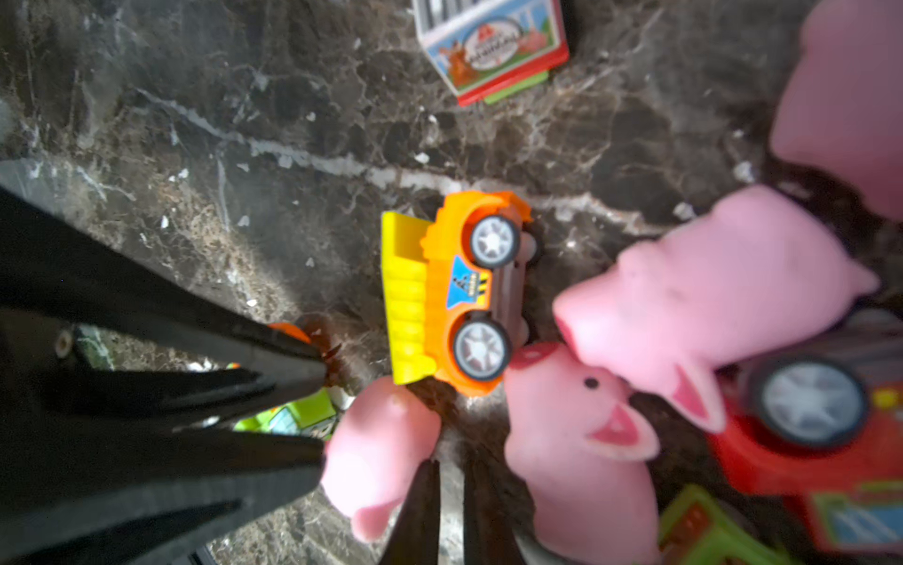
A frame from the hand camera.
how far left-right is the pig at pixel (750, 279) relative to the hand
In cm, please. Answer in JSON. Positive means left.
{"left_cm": -4.9}
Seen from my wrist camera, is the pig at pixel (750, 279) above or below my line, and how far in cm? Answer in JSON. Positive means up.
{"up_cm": 6.6}
